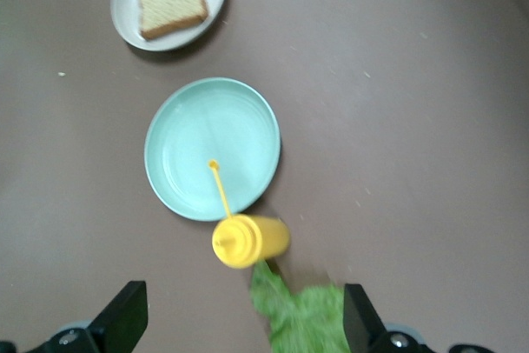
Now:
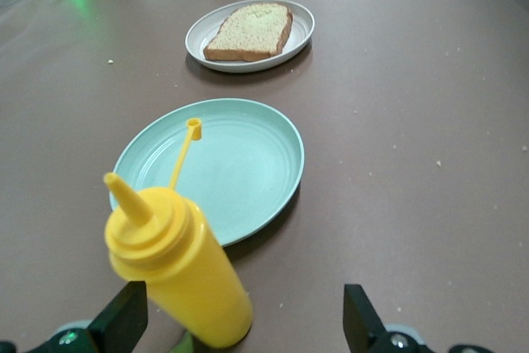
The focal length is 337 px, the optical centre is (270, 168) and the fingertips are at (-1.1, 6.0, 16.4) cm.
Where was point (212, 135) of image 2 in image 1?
[196, 116]
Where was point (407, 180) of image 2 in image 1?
[349, 97]
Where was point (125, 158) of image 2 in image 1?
[148, 166]
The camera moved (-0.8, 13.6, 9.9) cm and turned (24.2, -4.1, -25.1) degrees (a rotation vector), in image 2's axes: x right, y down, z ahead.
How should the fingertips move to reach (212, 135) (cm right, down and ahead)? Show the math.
Same point in image 1: (196, 116)
Lens distortion: small
Without the rotation = (196, 116) rotated by (-24.2, 4.1, 25.1) degrees = (218, 234)
Shift in y = 234 - 135 = 99 px
Pixels from centre = 234 - 168 = 66 px
Depth = (focal length * move down - pixels from centre * move ahead) / shift = (337 * 13.6 - 66 * 9.9) / 99 = (4583.2 - 653.4) / 99 = 3929.8 / 99 = 39.7 cm
Right of the camera = (x - centre x) * depth / focal length = (212 - 270) * 39.7 / 337 = -6.8 cm
Down from the camera = (y - centre y) * depth / focal length = (135 - 168) * 39.7 / 337 = -3.9 cm
Offset = (right, down, depth) - fingertips = (-6.8, -3.9, 39.7) - (-1.1, 6.0, 16.4) = (-5.7, -9.9, 23.3) cm
If I closed now, would that point be between the fingertips? no
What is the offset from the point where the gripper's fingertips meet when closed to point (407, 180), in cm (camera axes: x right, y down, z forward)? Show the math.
Same point in image 1: (349, 97)
Lens distortion: small
Without the rotation = (349, 97) rotated by (-24.2, 4.1, 25.1) degrees = (369, 285)
Shift in y = 285 - 180 = 105 px
Pixels from centre = 285 - 168 = 117 px
Depth = (focal length * move down - pixels from centre * move ahead) / shift = (337 * 13.6 - 117 * 9.9) / 105 = (4583.2 - 1158.3) / 105 = 3424.9 / 105 = 32.6 cm
Right of the camera ~ 13.4 cm
Down from the camera ~ 1.2 cm
Offset = (right, down, depth) - fingertips = (13.4, 1.2, 32.6) - (-1.1, 6.0, 16.4) = (14.5, -4.8, 16.2) cm
If I closed now, would that point be between the fingertips? no
